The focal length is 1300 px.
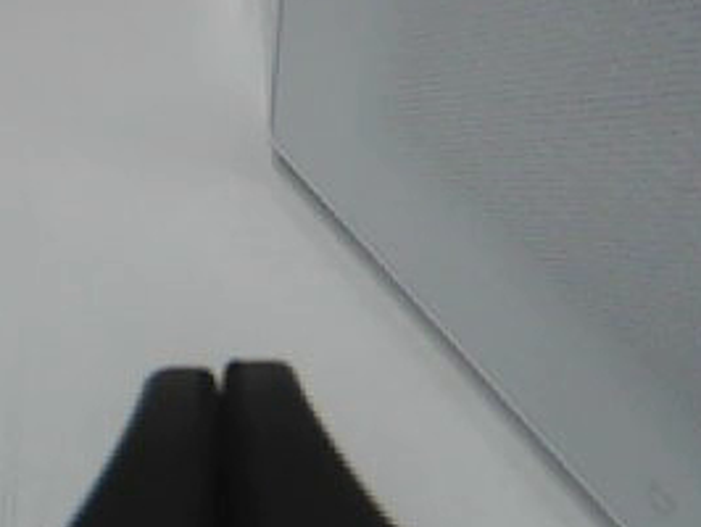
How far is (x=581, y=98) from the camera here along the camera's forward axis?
0.31m

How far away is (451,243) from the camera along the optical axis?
1.286 feet

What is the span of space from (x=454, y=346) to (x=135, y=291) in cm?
10.6

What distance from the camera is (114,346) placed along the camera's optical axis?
0.42 metres

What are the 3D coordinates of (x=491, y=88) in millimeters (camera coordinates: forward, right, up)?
(339, 36, 45)

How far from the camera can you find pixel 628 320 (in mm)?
340

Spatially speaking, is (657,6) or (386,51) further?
(386,51)

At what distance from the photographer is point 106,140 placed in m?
0.47

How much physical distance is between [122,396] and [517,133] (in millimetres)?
152

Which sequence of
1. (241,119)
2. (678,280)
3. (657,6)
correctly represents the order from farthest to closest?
(241,119)
(678,280)
(657,6)

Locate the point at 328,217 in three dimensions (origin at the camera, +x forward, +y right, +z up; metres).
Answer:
(0.457, -0.008, 0.016)

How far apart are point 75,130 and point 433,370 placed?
0.521 feet

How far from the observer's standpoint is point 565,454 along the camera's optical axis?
40.0 centimetres

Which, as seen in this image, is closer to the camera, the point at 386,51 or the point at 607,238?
the point at 607,238

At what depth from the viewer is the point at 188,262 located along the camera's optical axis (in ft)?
1.44

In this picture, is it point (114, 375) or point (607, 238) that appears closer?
point (607, 238)

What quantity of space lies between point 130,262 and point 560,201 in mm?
162

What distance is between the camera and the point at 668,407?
34.4 centimetres

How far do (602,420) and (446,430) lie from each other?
5.5 centimetres

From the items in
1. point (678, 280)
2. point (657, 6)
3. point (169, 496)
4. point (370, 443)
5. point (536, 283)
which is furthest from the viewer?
point (370, 443)

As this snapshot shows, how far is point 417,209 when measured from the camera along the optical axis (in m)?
0.40

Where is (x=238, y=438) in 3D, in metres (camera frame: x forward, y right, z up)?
(0.103, -0.009, -0.014)

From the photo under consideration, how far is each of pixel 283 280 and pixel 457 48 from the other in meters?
0.12
